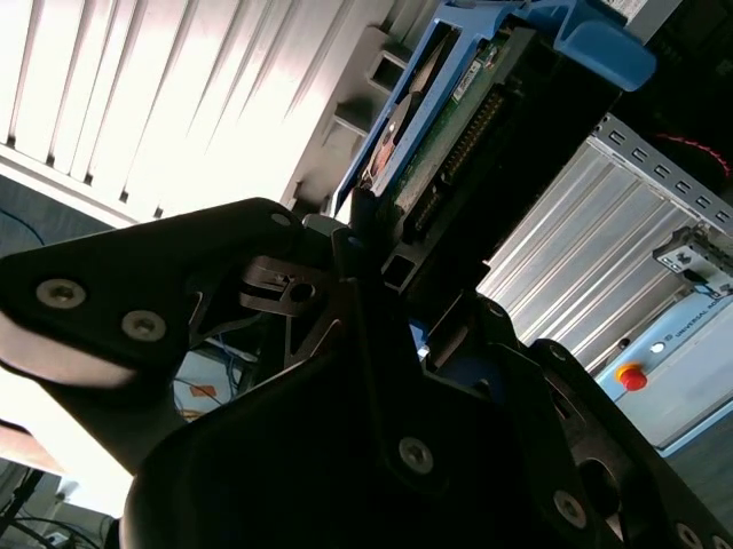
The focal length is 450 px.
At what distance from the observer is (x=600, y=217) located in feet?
1.70

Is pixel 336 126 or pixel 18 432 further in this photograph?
pixel 336 126

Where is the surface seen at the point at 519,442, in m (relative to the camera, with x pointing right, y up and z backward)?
(0.027, -0.030, -0.079)

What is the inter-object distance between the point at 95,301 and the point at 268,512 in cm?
4.4

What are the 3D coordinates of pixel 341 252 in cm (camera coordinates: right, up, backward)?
(-0.6, 0.5, -11.4)

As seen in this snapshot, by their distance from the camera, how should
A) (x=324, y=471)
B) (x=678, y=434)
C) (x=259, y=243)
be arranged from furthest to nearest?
(x=678, y=434) > (x=259, y=243) > (x=324, y=471)

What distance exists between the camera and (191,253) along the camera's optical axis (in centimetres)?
9.2

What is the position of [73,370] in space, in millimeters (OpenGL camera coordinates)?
(-45, -15, -69)

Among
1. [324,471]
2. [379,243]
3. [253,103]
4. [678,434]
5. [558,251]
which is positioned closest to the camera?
[324,471]

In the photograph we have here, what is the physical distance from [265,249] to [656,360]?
0.62m

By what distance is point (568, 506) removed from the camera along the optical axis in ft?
0.23

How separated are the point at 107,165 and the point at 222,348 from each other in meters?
1.04

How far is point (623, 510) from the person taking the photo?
92mm

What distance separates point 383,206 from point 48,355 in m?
0.11

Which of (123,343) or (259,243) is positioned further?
(259,243)

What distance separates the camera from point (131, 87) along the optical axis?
0.44 meters

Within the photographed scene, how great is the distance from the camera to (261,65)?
432 mm

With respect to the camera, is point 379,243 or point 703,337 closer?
point 379,243

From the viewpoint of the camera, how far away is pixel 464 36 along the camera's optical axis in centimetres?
14.4

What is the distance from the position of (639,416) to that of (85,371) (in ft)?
2.46

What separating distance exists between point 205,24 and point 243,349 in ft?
3.78

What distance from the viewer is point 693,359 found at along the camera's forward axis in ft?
1.93

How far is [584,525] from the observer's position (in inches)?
2.70
